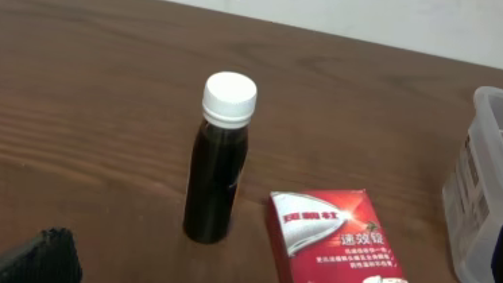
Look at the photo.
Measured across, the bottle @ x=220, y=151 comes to 2.9 centimeters.
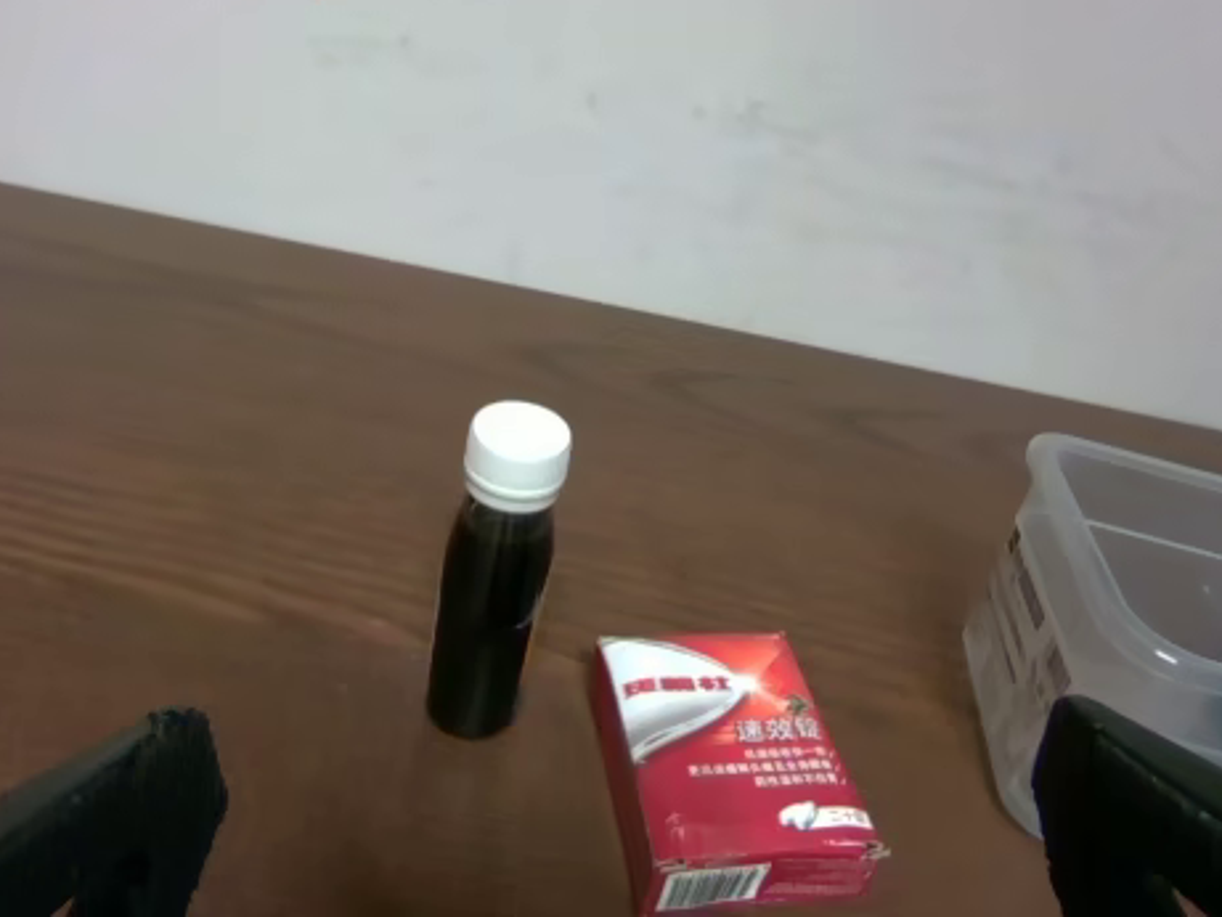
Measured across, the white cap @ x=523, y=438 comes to 2.8 centimeters.
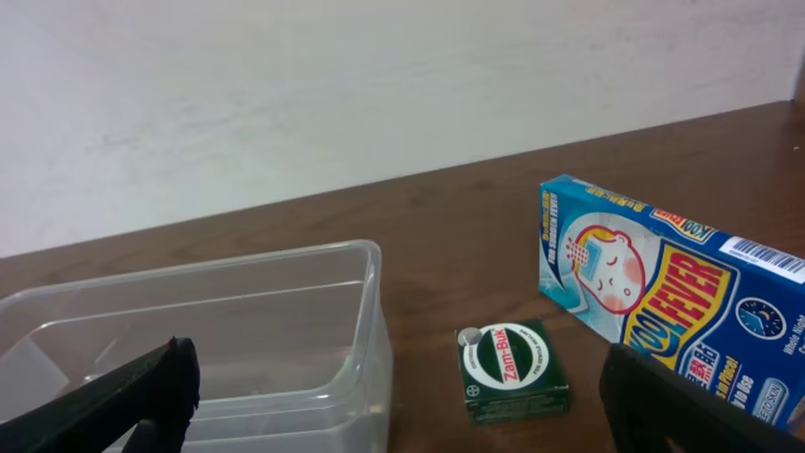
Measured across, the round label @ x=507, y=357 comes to 5.5 centimeters.
